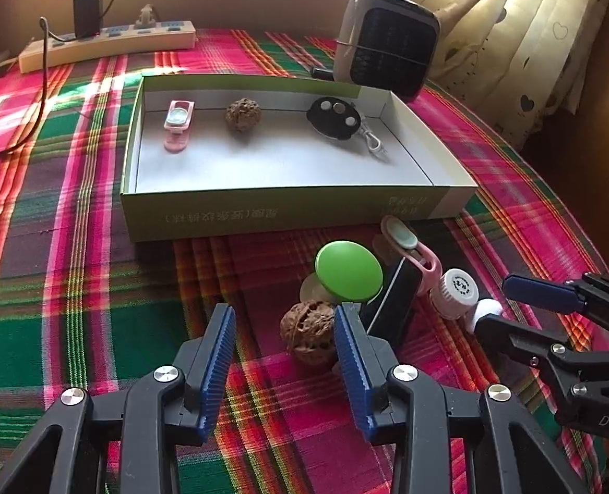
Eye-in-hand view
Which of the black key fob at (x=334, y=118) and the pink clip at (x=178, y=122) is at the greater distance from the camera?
the black key fob

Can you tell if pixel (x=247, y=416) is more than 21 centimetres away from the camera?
no

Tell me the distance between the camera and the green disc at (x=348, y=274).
roughly 15 centimetres

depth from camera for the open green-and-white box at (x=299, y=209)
roughly 18 centimetres

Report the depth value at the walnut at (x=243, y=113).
roughly 23 centimetres

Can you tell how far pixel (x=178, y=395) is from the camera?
roughly 7 centimetres

